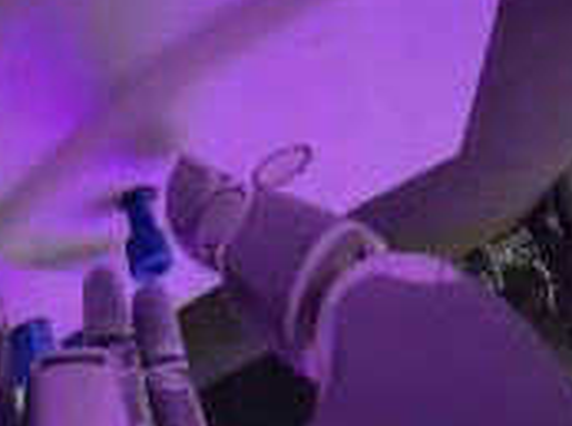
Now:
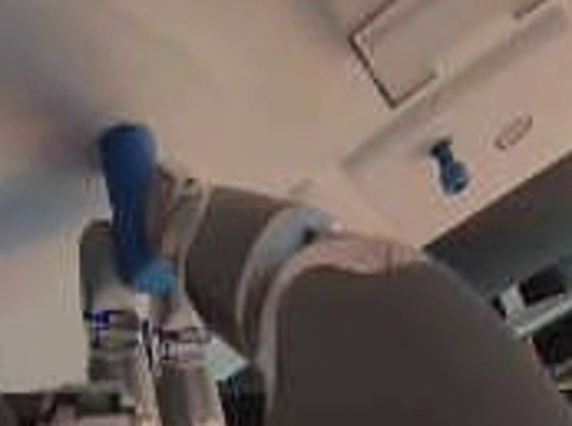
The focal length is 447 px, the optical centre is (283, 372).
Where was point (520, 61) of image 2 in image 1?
[258, 53]
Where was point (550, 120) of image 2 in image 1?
[357, 144]
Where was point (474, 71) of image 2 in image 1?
[158, 75]
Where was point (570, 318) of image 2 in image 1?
hidden
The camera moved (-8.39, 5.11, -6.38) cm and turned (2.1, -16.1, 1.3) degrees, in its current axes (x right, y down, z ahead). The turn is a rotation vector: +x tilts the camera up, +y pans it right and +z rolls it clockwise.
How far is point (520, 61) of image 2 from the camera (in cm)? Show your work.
In image 1: (258, 53)
Lens distortion: too large to triangulate
Depth ≈ 16.3 cm
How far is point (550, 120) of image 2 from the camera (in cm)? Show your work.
In image 1: (357, 144)
Lens distortion: too large to triangulate
Depth ≈ 22.2 cm
